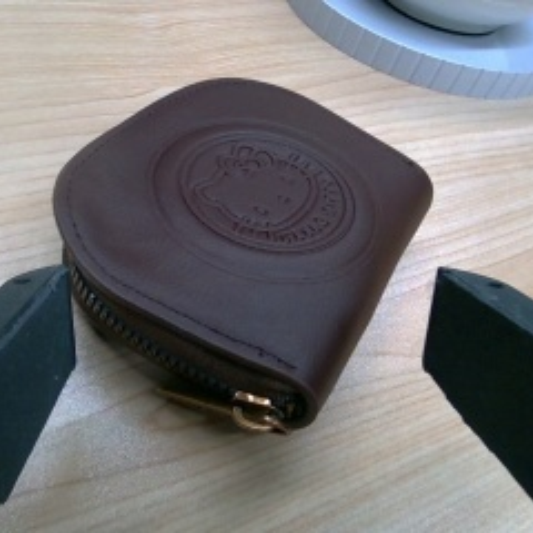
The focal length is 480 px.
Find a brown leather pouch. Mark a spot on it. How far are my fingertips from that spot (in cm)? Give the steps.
Where the fingertips would meet: at (245, 298), depth: about 11.4 cm
Brown leather pouch: at (240, 209), depth: about 12.6 cm
Ahead = object depth - fingertip depth = 12.6 - 11.4 = 1.2 cm
Right of the fingertips: about 0.0 cm
Down from the fingertips: about -2.2 cm
Straight-line distance = sqrt(ahead^2 + right^2 + down^2) = sqrt(1.2^2 + 0.0^2 + (-2.2)^2) = 2.5 cm
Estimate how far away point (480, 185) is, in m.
0.200
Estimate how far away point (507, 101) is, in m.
0.247
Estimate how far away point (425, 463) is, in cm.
12.5
